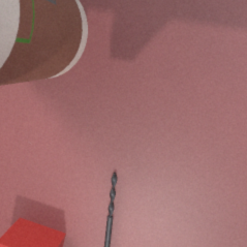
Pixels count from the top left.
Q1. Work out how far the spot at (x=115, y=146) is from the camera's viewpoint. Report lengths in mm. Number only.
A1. 247

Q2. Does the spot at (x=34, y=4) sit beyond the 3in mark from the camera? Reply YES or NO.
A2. YES

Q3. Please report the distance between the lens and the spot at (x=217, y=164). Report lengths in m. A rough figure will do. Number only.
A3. 0.24

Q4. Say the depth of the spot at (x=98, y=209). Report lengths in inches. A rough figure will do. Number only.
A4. 10

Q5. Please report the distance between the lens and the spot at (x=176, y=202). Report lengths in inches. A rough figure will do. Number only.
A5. 10

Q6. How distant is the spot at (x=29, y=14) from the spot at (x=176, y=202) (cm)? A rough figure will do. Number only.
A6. 17

